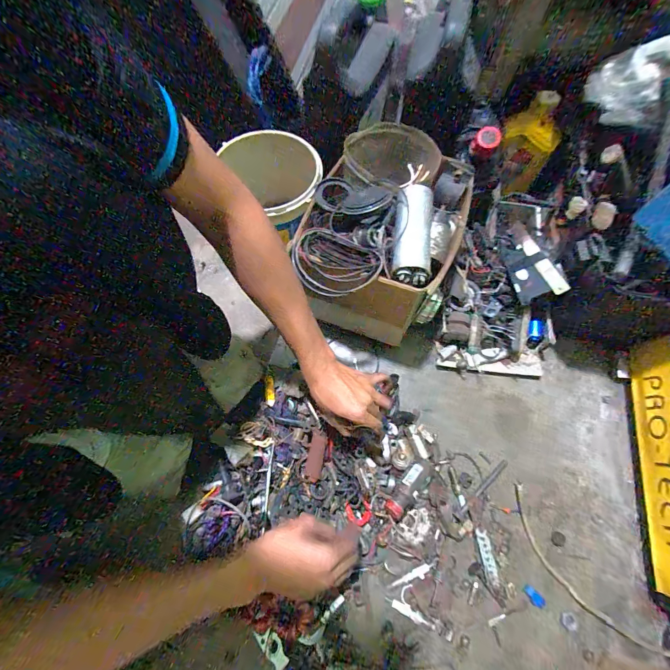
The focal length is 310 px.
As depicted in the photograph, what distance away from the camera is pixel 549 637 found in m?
0.45

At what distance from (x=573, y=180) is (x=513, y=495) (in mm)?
524

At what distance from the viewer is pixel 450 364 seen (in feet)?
1.88

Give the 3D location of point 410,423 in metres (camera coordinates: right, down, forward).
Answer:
(0.130, 0.153, 0.539)

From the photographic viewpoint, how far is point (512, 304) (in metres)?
0.56

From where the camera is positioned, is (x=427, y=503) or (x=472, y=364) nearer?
(x=427, y=503)

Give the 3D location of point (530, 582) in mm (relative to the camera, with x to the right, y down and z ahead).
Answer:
(296, 375, 474)

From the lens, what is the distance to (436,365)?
1.894 ft

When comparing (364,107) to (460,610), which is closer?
(460,610)

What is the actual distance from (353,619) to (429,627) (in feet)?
0.36

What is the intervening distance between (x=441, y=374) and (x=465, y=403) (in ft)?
0.21

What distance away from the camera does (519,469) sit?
0.53 meters

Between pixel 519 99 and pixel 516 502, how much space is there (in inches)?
25.29

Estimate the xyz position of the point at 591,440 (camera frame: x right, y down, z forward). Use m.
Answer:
(0.450, 0.186, 0.549)

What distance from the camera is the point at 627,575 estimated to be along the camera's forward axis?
482 mm

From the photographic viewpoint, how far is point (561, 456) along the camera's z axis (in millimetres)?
545

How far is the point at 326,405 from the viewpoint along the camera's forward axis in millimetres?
425

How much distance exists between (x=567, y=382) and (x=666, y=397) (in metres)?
0.13

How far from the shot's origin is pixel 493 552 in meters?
0.48

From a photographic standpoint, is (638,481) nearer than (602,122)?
No

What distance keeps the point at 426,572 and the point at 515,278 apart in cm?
49.8
